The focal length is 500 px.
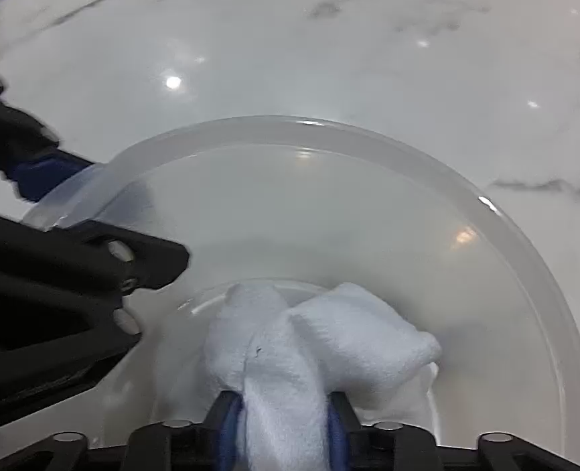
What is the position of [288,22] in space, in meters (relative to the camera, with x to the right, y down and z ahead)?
(-0.001, -0.127, 0.279)

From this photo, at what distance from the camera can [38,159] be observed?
0.13 meters

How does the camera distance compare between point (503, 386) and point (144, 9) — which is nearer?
point (503, 386)

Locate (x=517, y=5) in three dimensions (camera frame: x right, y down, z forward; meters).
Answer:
(0.162, -0.169, 0.308)

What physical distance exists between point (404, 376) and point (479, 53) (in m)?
0.22

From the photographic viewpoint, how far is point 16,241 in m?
0.09

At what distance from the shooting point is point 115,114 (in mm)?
241

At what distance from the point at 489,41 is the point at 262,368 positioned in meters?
0.26

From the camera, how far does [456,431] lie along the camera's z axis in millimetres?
170

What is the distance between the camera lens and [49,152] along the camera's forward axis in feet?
0.44

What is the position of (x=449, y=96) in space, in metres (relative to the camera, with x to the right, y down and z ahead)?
(0.085, -0.076, 0.254)

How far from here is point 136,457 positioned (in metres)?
0.08

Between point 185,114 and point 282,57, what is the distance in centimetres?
6.4

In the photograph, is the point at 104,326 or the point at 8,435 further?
the point at 8,435

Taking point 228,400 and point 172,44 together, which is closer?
point 228,400

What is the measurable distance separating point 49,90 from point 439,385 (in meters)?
0.25

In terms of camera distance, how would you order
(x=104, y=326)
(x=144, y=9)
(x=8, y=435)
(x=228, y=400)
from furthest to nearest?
(x=144, y=9) > (x=8, y=435) > (x=228, y=400) > (x=104, y=326)

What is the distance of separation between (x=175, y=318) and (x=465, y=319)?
0.12 meters

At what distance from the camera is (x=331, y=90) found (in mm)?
252

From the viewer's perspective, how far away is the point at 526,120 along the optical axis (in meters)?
0.25

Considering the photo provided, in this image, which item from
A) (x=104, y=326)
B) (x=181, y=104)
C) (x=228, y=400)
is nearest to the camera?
(x=104, y=326)

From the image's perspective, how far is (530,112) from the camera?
9.97 inches

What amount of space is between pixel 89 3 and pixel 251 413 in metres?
0.29
